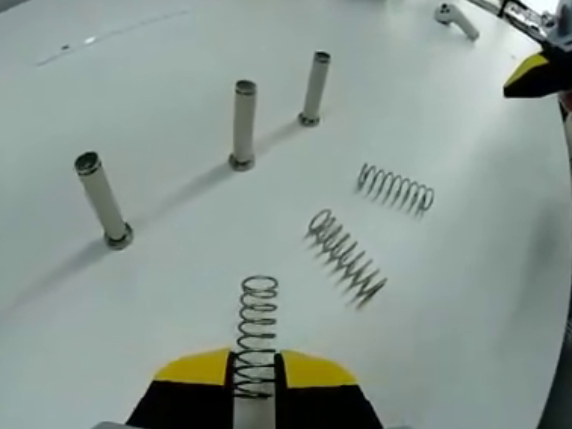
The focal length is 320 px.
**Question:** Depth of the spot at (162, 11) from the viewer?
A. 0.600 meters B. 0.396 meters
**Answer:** B.

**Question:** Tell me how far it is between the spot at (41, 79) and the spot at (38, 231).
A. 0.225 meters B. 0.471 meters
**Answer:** A.

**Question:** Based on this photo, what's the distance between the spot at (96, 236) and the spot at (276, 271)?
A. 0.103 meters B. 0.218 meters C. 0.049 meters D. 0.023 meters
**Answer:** A.

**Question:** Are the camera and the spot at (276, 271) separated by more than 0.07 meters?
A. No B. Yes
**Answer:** B.

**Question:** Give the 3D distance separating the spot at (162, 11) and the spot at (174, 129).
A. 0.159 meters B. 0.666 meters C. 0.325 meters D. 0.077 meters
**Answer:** C.

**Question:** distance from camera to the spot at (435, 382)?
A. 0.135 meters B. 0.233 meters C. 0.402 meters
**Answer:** A.

